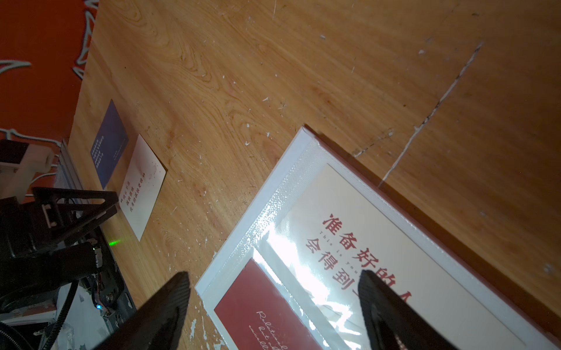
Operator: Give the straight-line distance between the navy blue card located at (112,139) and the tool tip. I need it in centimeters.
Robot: 43.8 centimetres.
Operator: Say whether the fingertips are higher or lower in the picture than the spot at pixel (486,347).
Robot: Higher.
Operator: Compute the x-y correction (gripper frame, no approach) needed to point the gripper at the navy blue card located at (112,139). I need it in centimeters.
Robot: 31.7 centimetres left, 2.8 centimetres down.
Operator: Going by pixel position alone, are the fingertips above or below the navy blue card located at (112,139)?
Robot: Below.
